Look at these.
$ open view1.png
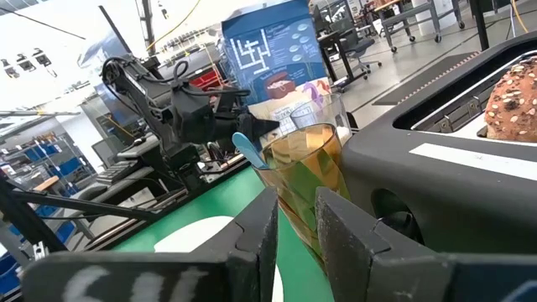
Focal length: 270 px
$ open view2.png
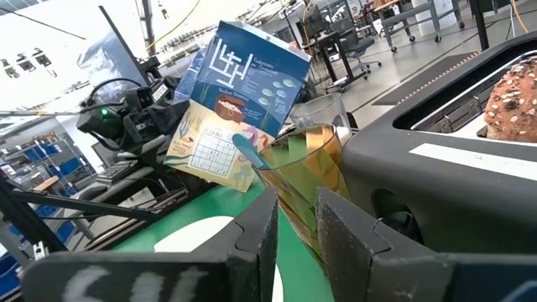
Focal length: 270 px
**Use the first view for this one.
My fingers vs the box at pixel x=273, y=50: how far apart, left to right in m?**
The lateral offset of the box at pixel x=273, y=50 from the gripper fingertips is 0.003 meters to the left.

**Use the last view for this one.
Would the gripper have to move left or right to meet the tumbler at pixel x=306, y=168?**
The side of the gripper that the tumbler at pixel x=306, y=168 is on is the right.

